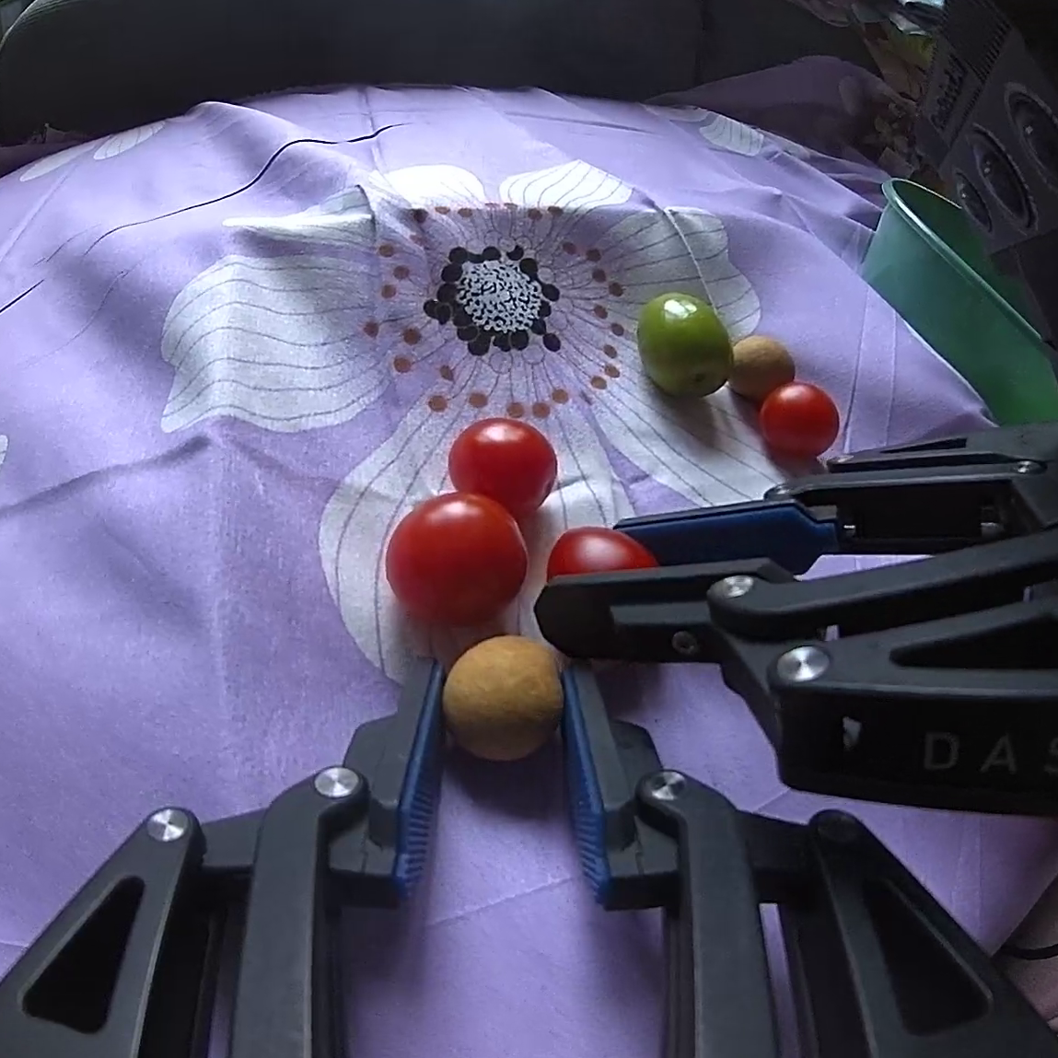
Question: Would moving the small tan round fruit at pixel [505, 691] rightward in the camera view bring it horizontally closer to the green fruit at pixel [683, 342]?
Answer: yes

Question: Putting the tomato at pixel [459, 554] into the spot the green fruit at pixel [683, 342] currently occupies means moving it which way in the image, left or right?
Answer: right

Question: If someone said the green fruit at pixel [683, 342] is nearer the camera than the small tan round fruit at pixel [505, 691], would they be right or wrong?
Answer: wrong

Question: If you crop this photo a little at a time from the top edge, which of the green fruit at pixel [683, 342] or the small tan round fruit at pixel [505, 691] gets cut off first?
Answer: the green fruit

